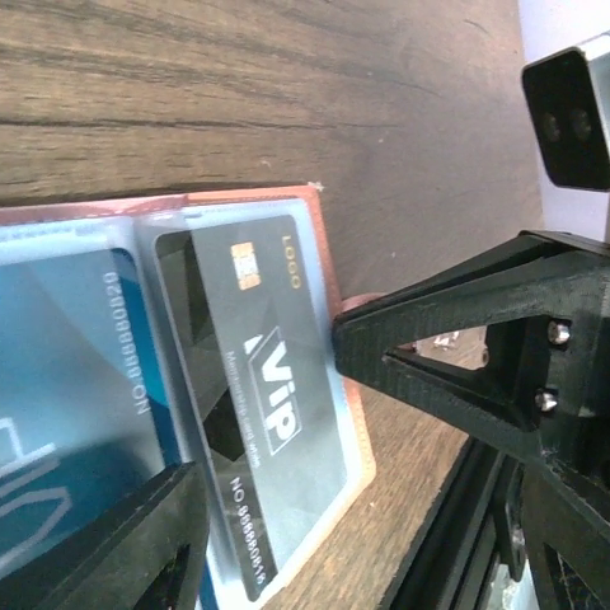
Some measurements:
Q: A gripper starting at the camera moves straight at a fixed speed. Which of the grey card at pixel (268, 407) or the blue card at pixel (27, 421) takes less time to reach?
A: The blue card
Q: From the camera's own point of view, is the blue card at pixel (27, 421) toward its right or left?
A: Left
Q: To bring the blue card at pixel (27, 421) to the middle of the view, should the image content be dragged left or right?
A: Right
